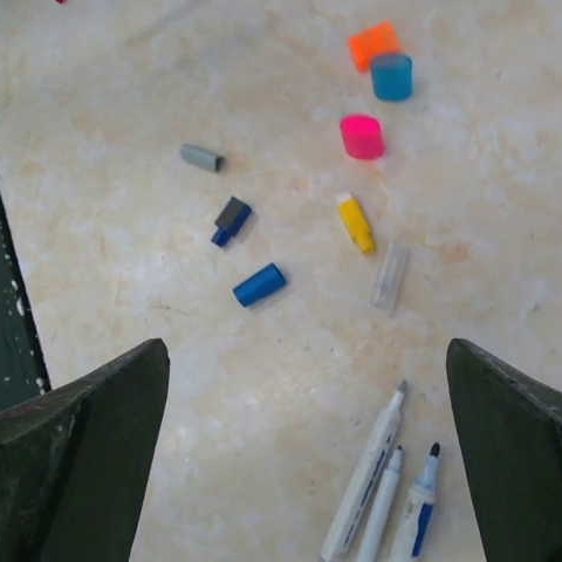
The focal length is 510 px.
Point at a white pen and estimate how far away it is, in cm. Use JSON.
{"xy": [350, 515], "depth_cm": 27.5}
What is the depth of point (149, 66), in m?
0.389
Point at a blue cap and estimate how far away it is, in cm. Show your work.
Pixel: (267, 281)
Edge pixels: (238, 300), (280, 272)
Span in the image = √((280 - 238)² + (300 - 272)²) = 50 px
Physical span ≈ 3.1 cm
Depth = focal length · physical span / span in the image = 510 · 3.1 / 50 = 31.6 cm
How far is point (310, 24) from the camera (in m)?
0.369
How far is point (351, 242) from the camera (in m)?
0.324
